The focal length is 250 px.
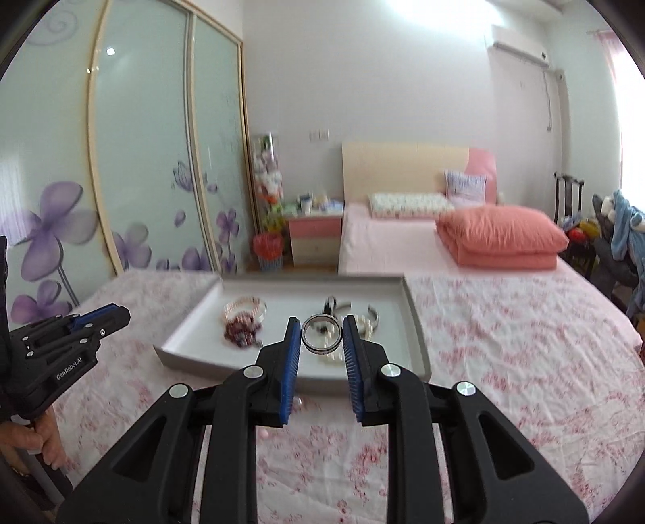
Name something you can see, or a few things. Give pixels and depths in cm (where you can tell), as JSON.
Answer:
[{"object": "silver ring", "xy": [321, 333]}, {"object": "pink floral bedspread", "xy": [504, 343], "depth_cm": 25.9}]

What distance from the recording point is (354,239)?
1470 mm

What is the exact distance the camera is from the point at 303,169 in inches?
85.57

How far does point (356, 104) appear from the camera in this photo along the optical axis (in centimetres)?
186.0

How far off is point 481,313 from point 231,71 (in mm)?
2441

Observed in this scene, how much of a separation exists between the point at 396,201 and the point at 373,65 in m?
1.289

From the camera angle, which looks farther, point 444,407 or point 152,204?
point 152,204

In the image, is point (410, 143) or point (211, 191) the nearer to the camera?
point (211, 191)

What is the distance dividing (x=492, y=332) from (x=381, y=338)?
0.165 m

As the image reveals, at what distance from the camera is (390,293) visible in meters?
0.390

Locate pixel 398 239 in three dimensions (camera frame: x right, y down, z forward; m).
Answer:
(0.453, -0.135, 1.428)

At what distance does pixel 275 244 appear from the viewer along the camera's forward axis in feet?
6.726

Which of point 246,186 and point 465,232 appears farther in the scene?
point 246,186

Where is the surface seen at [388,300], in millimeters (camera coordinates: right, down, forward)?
(104, 61, 380)

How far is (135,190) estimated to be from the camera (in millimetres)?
933

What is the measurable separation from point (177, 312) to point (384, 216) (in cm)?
159.6

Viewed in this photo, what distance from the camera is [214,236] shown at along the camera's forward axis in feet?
5.508

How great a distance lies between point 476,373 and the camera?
229 mm
